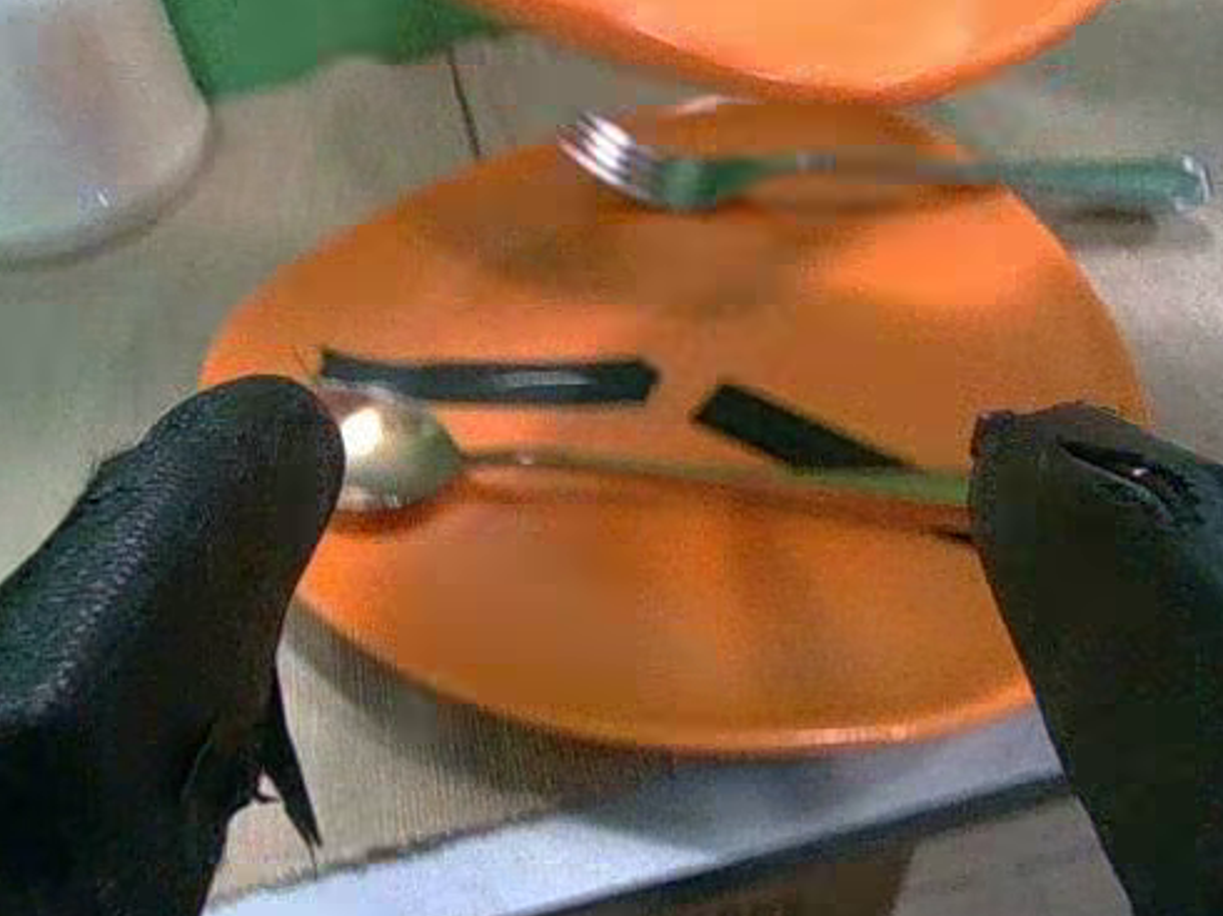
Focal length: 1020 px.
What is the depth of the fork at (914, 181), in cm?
28.2
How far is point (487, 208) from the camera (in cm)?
29.8
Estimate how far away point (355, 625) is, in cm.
19.6
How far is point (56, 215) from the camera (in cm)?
33.2
